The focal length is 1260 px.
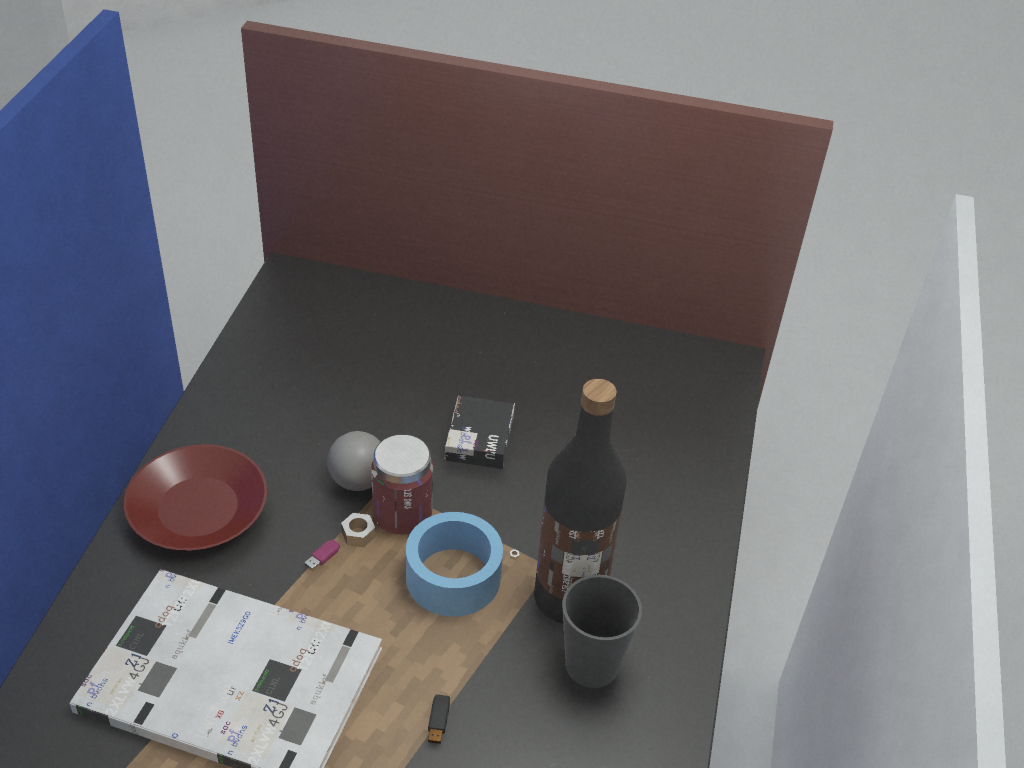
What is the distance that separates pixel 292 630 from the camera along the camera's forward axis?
4.134 feet

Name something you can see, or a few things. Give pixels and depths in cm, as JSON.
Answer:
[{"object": "bottle", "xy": [581, 503], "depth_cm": 117.4}, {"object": "jar", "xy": [401, 483], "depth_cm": 131.6}]

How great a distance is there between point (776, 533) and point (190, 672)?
1.41 m

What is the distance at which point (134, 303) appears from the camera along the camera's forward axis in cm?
174.6

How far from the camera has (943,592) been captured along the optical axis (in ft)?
3.67

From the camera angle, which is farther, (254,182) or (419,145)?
(254,182)

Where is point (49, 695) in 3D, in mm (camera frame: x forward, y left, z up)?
(1210, 444, -299)

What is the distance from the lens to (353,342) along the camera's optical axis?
1.60m

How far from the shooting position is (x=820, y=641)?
1.77 m

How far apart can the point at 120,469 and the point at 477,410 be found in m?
0.62

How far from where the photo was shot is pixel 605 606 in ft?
4.10

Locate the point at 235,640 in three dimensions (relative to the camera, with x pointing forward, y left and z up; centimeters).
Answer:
(124.8, 27.4, -25.4)

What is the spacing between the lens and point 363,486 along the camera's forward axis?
1.39 meters

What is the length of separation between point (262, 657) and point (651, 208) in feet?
2.30

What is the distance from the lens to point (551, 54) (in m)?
3.62

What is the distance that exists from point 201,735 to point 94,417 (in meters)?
0.66

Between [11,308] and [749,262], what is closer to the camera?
[11,308]
